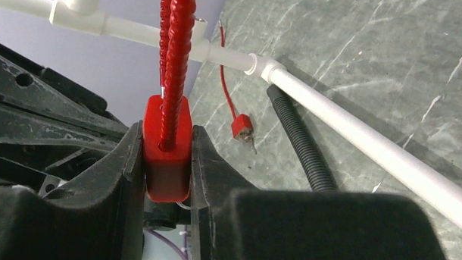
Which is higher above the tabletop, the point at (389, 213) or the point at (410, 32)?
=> The point at (389, 213)
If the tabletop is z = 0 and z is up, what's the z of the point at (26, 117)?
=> 12.8 in
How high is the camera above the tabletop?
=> 12.5 in
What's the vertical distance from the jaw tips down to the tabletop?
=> 10.4 in
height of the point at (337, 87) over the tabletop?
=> 0.0 in
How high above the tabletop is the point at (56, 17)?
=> 12.9 in
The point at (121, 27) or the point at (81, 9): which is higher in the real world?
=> The point at (81, 9)
